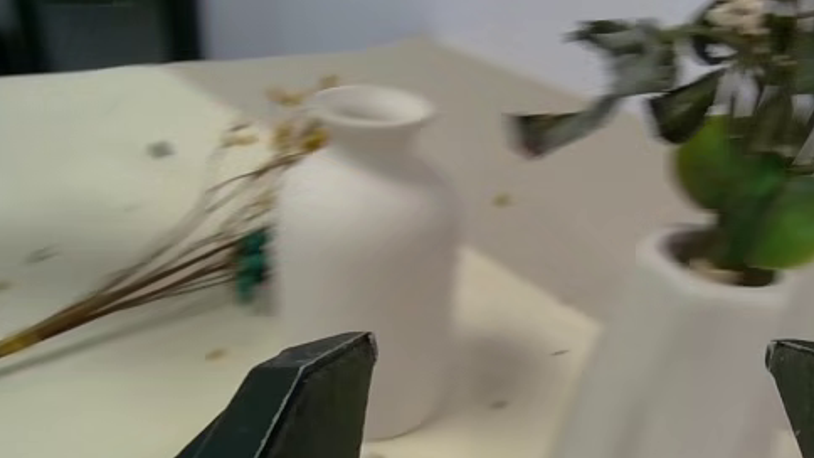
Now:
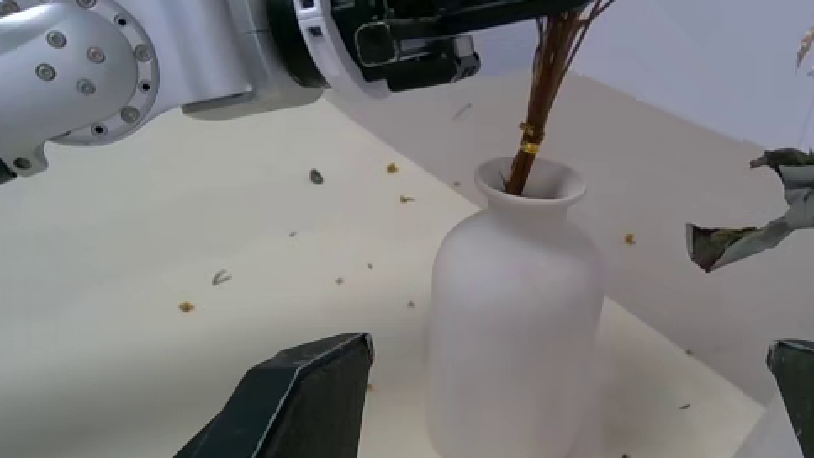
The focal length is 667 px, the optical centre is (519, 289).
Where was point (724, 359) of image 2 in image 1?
[595, 304]
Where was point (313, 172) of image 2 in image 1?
[152, 146]
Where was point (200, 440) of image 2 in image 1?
on the gripper
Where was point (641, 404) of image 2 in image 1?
[513, 353]
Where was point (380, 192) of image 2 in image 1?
[230, 163]
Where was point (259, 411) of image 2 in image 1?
on the gripper
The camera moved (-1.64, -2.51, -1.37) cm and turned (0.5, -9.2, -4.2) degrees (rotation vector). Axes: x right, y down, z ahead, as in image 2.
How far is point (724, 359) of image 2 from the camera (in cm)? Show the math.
Same point in image 1: (595, 304)
Lens distortion: small
Corrected for the turn = (595, 304) rotated by (-0.5, 9.2, 4.2) degrees = (705, 320)
Disparity in y = 320 - 359 = -39 px
Pixels from centre = 320 - 289 = 31 px
Depth = (focal length * move down - pixels from centre * move ahead) / disparity = (667 * (-2.51) - 31 * (-1.37)) / (-39) = (-1674.17 - (-42.47)) / (-39) = -1631.7 / (-39) = 41.8 cm
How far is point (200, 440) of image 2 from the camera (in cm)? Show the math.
Same point in image 1: it moves with the camera, so can't triangulate
Depth by eye ~ 6.7 cm
